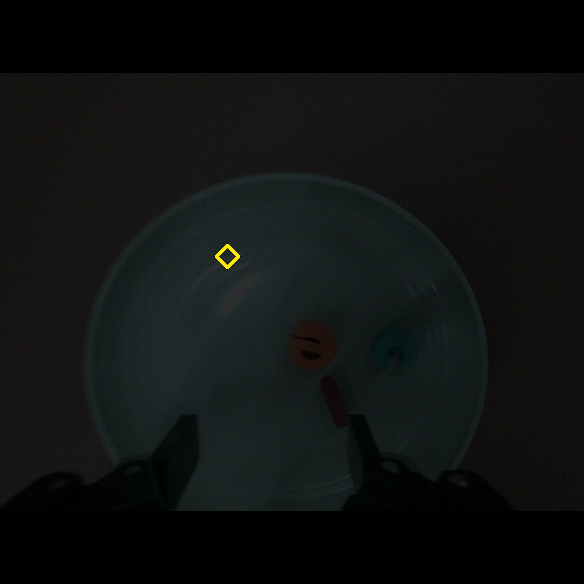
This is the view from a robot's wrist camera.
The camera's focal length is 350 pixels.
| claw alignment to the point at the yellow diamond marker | left by 0.9 inches / up by 3.2 inches |
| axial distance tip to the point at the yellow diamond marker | 0.9 inches |
